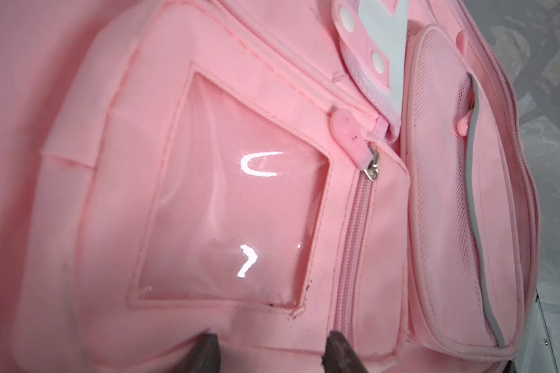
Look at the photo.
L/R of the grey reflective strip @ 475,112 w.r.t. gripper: Right.
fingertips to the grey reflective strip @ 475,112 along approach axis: 16 centimeters.
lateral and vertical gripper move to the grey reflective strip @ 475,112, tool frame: Go 17 centimeters right and 4 centimeters up.
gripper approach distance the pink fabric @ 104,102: 1 centimeter.
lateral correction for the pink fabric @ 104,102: Left.
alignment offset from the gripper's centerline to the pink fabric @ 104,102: Move the gripper 4 centimeters left and 8 centimeters up.
